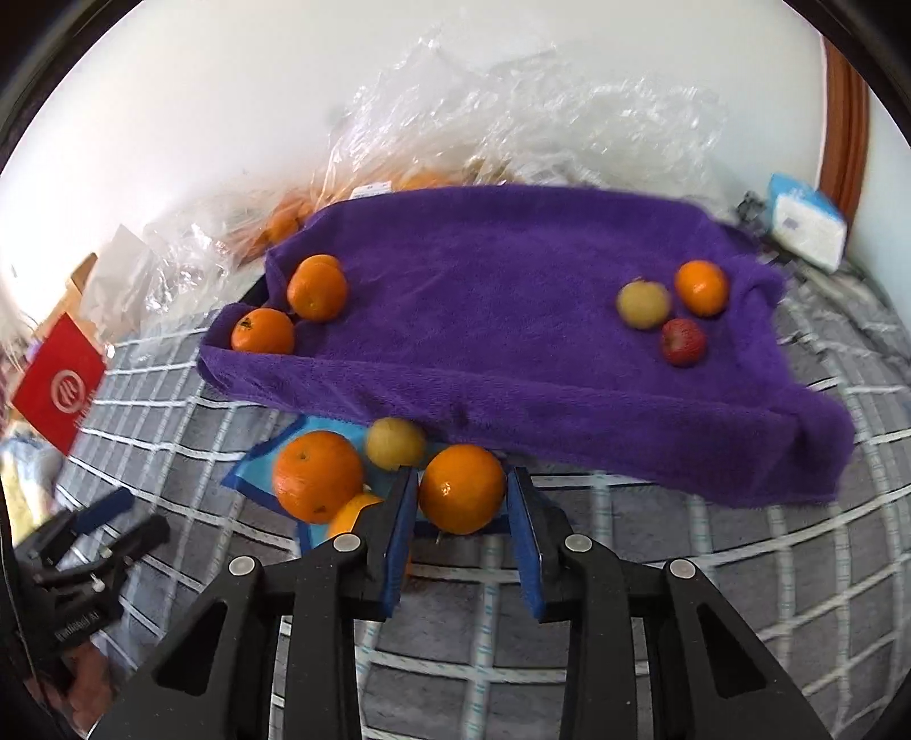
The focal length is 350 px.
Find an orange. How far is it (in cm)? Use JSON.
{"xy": [463, 488], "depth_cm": 10.0}
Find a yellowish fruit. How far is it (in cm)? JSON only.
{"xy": [393, 443], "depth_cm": 13.8}
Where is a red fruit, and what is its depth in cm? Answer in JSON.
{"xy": [681, 341], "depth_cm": 14.3}
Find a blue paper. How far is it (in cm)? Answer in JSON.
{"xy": [256, 472], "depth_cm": 15.7}
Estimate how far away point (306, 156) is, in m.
0.362
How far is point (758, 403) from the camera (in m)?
0.118
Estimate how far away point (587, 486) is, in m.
0.131
